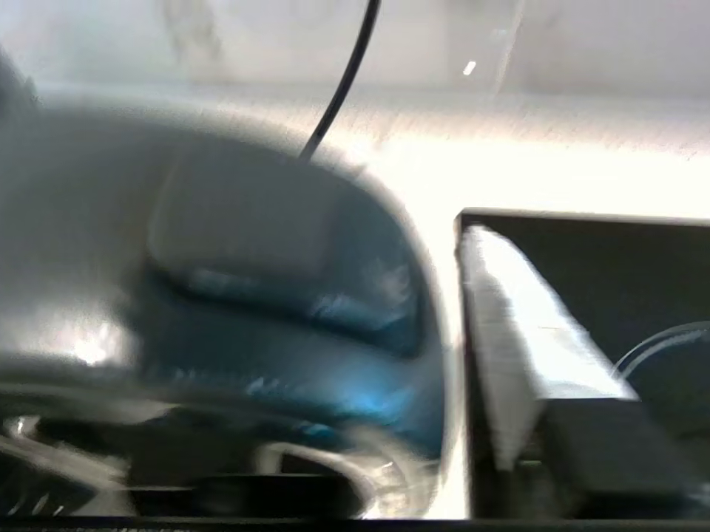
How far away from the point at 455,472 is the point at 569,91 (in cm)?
27.2

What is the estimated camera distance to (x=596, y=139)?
365 millimetres

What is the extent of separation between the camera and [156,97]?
0.367 metres

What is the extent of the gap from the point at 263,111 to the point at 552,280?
0.241 metres

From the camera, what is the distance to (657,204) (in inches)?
13.98

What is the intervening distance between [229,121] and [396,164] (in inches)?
5.30

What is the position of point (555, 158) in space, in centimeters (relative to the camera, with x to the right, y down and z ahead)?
(15.1, -8.1, 36.9)

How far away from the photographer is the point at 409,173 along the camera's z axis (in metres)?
0.371

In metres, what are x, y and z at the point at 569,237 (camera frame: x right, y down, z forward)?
(0.147, -0.020, 0.335)

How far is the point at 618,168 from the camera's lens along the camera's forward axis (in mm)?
369

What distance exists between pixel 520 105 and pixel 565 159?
0.054 meters

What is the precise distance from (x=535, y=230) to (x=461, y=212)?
0.170 feet

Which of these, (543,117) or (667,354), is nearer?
(667,354)

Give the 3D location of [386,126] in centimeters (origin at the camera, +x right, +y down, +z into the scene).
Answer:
(2.4, -10.6, 36.8)

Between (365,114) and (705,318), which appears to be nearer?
(705,318)

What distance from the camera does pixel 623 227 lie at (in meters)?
0.342

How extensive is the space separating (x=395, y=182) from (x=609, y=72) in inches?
6.41

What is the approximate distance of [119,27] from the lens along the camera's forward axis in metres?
0.321

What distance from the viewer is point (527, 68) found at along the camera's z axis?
0.337 meters

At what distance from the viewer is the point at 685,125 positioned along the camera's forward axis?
1.192 feet
